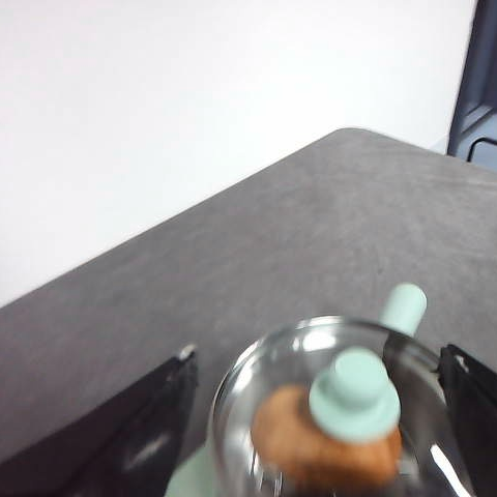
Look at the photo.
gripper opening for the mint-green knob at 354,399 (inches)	1.8
